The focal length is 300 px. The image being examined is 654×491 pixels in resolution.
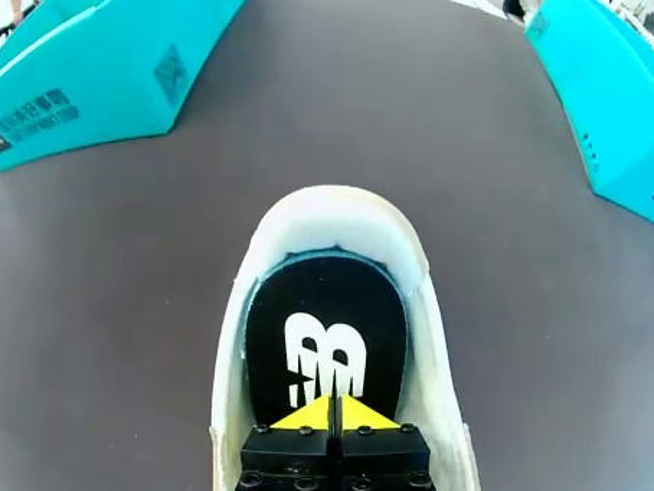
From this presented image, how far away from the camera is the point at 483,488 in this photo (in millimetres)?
145

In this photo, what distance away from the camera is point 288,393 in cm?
10.6

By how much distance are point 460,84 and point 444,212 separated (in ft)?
0.510

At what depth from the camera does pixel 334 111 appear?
0.235m

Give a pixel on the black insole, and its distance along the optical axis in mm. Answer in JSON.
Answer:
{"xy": [327, 320], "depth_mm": 100}

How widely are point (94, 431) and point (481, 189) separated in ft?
1.203

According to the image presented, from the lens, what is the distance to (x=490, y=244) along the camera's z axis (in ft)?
0.662

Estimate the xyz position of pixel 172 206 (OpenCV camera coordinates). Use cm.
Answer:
(-11.6, -3.2, 20.7)

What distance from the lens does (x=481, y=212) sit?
0.209 m

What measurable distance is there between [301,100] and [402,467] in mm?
258

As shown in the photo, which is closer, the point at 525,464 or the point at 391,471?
the point at 391,471

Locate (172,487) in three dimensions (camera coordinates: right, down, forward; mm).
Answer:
(-115, 168, 144)

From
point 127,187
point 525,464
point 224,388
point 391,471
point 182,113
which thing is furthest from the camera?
point 182,113

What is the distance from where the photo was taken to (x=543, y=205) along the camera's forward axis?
0.704 feet

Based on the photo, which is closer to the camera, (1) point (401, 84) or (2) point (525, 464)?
(2) point (525, 464)

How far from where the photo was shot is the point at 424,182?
0.707 feet

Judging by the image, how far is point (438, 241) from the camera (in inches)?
7.93

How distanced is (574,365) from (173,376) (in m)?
0.308
